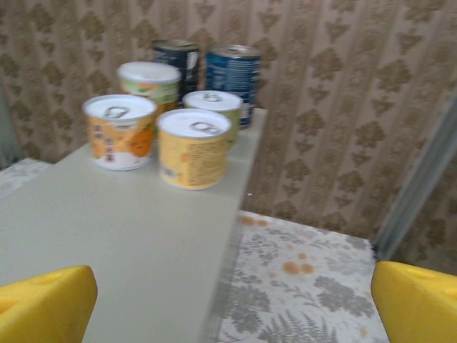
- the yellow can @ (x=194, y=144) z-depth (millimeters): 267
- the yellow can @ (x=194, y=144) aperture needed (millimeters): 71
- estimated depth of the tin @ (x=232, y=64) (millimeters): 383
